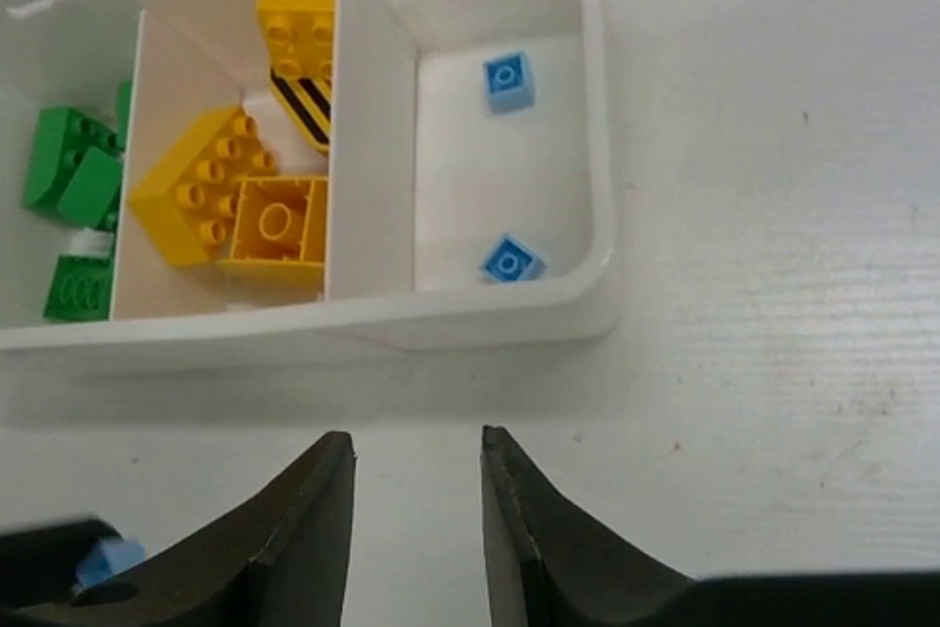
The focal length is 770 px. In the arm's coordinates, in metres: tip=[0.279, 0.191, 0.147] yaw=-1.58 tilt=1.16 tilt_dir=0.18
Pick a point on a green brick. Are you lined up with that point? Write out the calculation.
Green brick: at (80, 295)
Spot straight below the gripper: (572, 486)
Offset right in the image: about -0.208 m
Offset up in the image: about 0.088 m
Image right, in the arm's axes = (cos(yaw), sin(yaw)) = (cos(-1.58), sin(-1.58)) = (-0.009, -1.000)
Image up, in the arm's axes = (-sin(yaw), cos(yaw)) = (1.000, -0.009)
Move = offset right * image right + offset up * image up = -0.208 * (-0.009, -1.000) + 0.088 * (1.000, -0.009) = (0.090, 0.207) m
New position = tip + move = (0.279, 0.191) + (0.090, 0.207) = (0.369, 0.398) m
Length of the move = sqrt(0.090^2 + 0.207^2) = 0.226 m
Lined up (within 0.02 m)? 0.226 >= 0.02, so no
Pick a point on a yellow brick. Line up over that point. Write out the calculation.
Yellow brick: at (182, 202)
Spot straight below the gripper: (572, 486)
Offset right in the image: about -0.116 m
Offset up in the image: about 0.097 m
Image right, in the arm's axes = (cos(yaw), sin(yaw)) = (cos(-1.58), sin(-1.58)) = (-0.009, -1.000)
Image up, in the arm's axes = (-sin(yaw), cos(yaw)) = (1.000, -0.009)
Move = offset right * image right + offset up * image up = -0.116 * (-0.009, -1.000) + 0.097 * (1.000, -0.009) = (0.098, 0.115) m
New position = tip + move = (0.279, 0.191) + (0.098, 0.115) = (0.377, 0.306) m
Length of the move = sqrt(0.098^2 + 0.115^2) = 0.151 m
Already lined up (within 0.02 m)? 0.151 >= 0.02, so no
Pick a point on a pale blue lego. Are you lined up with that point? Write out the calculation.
Pale blue lego: at (509, 80)
Spot straight below the gripper: (572, 486)
Offset right in the image: about -0.009 m
Offset up in the image: about 0.143 m
Image right, in the arm's axes = (cos(yaw), sin(yaw)) = (cos(-1.58), sin(-1.58)) = (-0.009, -1.000)
Image up, in the arm's axes = (-sin(yaw), cos(yaw)) = (1.000, -0.009)
Move = offset right * image right + offset up * image up = -0.009 * (-0.009, -1.000) + 0.143 * (1.000, -0.009) = (0.143, 0.008) m
New position = tip + move = (0.279, 0.191) + (0.143, 0.008) = (0.422, 0.199) m
Length of the move = sqrt(0.143^2 + 0.008^2) = 0.143 m
Lined up (within 0.02 m)? 0.143 >= 0.02, so no
